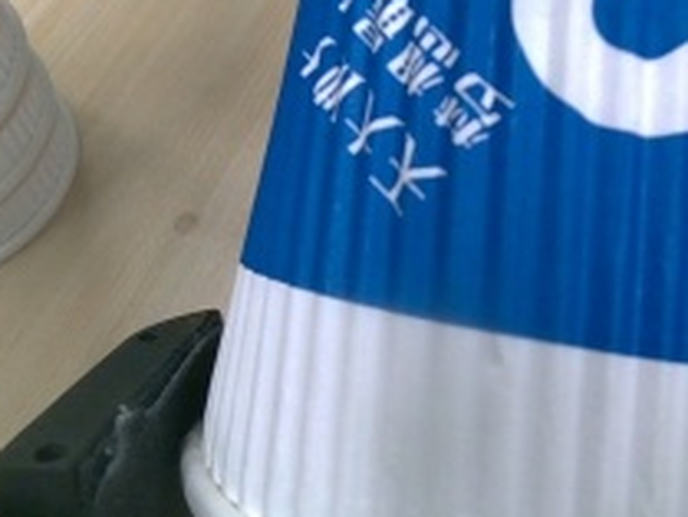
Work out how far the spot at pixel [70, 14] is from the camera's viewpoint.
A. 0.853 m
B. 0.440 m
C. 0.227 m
C
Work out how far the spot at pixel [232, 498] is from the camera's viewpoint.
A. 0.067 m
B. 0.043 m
A
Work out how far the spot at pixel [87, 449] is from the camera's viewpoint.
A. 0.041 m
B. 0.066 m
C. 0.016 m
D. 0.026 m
B
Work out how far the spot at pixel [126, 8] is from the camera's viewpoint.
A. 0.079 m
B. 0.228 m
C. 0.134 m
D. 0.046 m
B
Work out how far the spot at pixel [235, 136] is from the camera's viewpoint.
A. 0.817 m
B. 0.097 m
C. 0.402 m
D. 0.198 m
D
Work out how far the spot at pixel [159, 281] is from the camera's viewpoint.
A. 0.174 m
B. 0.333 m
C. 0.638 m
A
